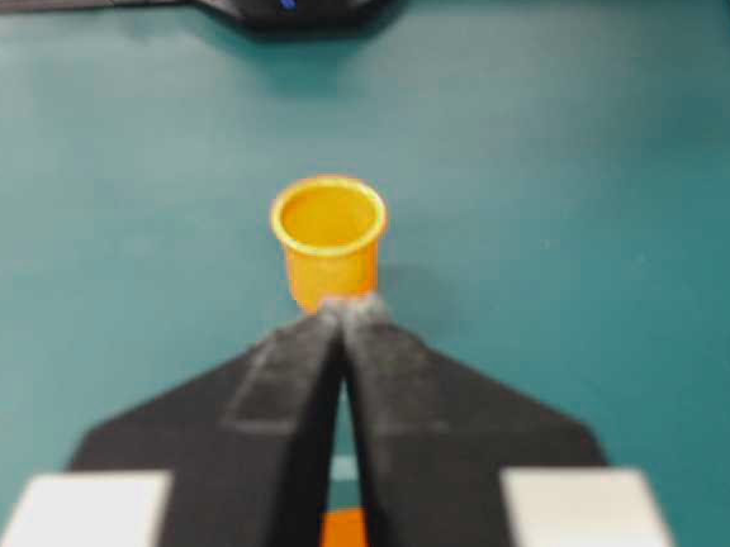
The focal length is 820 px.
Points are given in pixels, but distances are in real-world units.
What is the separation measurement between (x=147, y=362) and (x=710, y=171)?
0.38 metres

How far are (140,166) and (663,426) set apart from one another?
361mm

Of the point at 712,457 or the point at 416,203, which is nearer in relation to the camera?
the point at 712,457

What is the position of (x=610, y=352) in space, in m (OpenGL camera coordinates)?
(0.128, -0.042, -0.433)

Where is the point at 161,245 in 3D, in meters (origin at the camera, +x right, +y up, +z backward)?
(-0.122, 0.017, -0.492)

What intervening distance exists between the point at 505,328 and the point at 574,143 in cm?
18.6

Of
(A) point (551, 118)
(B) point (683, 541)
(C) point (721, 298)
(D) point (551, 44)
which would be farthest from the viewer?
(D) point (551, 44)

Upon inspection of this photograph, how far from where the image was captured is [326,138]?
0.57 m

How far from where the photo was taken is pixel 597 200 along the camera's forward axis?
0.53 meters

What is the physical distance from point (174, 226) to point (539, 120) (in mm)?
267

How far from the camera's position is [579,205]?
20.52 inches

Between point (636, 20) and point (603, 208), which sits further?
point (636, 20)

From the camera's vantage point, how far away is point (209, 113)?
1.955ft

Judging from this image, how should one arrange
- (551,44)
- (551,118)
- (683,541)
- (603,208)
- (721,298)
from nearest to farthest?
(683,541)
(721,298)
(603,208)
(551,118)
(551,44)

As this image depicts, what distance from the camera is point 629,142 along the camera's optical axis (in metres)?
0.57

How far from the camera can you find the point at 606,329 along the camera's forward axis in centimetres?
44.4

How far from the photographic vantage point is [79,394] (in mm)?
410

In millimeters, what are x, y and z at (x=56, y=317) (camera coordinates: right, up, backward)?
(-169, -24, -449)

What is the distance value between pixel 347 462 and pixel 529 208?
214 mm

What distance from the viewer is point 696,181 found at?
1.773 feet

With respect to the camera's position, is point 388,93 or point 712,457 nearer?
point 712,457

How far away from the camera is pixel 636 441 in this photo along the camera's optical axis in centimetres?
39.2

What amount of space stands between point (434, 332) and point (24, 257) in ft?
0.81
